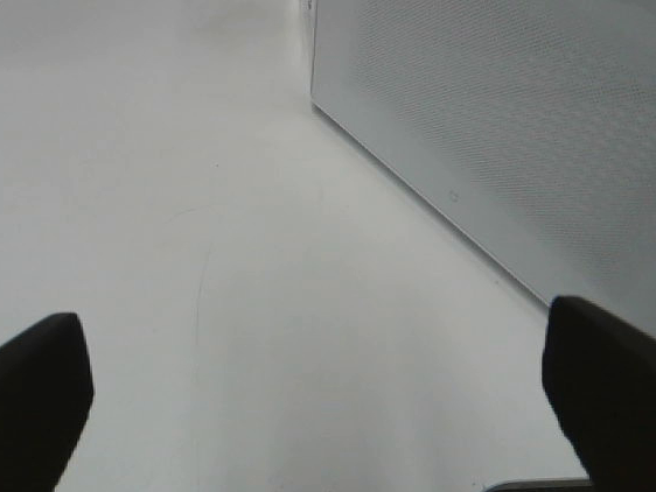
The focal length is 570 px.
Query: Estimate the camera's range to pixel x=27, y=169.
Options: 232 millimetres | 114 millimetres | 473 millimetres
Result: 473 millimetres
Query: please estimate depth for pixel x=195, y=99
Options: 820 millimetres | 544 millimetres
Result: 544 millimetres
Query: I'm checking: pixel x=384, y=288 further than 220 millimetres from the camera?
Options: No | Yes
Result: Yes
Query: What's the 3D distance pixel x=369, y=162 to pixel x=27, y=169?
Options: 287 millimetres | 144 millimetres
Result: 287 millimetres
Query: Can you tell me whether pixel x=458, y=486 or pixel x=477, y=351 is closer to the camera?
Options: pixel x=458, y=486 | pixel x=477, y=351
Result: pixel x=458, y=486
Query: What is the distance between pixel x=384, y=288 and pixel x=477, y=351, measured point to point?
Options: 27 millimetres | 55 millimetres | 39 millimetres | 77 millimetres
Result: 77 millimetres
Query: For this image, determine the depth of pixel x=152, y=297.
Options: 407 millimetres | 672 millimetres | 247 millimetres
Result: 407 millimetres
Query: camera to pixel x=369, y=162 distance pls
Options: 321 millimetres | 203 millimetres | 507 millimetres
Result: 507 millimetres
